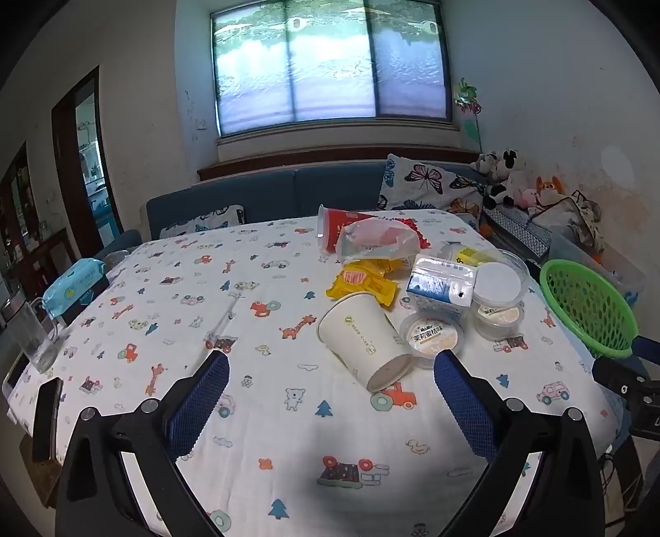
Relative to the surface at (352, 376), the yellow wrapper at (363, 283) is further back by 9.8 cm.
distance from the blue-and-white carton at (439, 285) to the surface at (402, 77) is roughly 224.8 cm
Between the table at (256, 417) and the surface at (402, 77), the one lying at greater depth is the surface at (402, 77).
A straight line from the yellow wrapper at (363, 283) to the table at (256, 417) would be 22.0 cm long.
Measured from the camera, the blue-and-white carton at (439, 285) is 22.0 cm away.
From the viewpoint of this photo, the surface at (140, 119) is 113.4 cm away.
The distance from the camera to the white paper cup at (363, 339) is 22.3 cm.
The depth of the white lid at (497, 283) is 27.9 cm.
